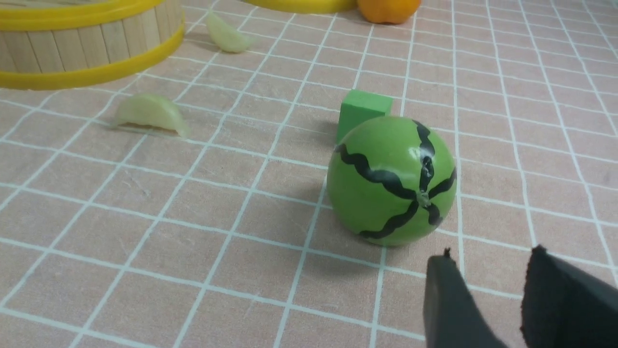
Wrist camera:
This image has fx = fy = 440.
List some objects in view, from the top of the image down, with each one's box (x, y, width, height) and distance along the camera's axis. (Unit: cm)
- yellow bamboo steamer basket: [0, 0, 184, 90], 35.2 cm
- green block: [337, 89, 56, 55], 32.3 cm
- green toy watermelon: [327, 116, 130, 130], 22.8 cm

